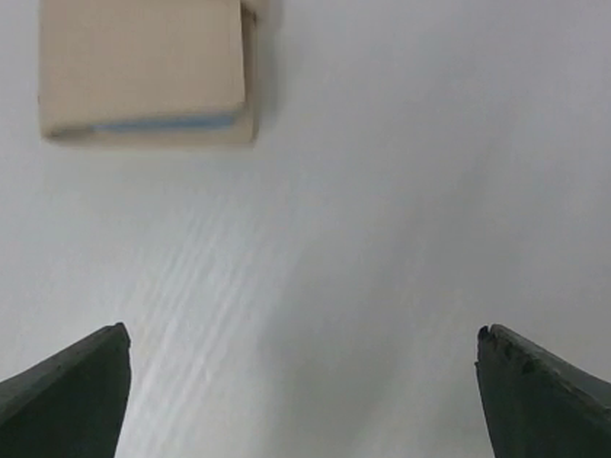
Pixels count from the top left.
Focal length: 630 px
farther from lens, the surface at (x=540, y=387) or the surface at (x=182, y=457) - The surface at (x=182, y=457).
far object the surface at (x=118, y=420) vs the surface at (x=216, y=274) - The surface at (x=216, y=274).
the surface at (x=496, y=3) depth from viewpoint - 21.9 centimeters.
